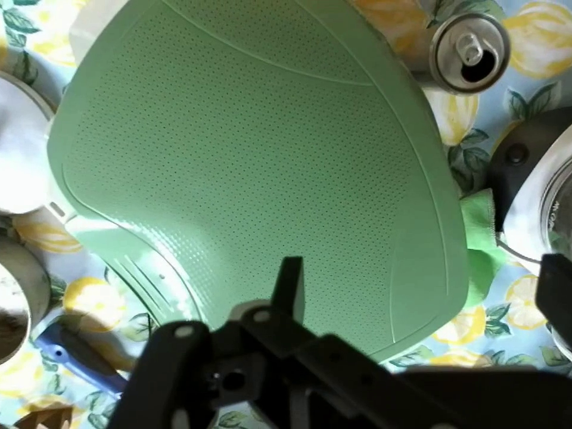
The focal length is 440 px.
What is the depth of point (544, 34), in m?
0.43
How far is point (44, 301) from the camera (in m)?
0.50
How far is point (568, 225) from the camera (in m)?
0.43
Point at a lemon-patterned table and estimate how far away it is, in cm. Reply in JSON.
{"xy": [522, 301], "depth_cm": 52.5}
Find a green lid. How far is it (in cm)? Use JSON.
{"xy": [267, 155], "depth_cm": 23.5}
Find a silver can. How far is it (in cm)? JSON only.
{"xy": [471, 36], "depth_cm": 31.3}
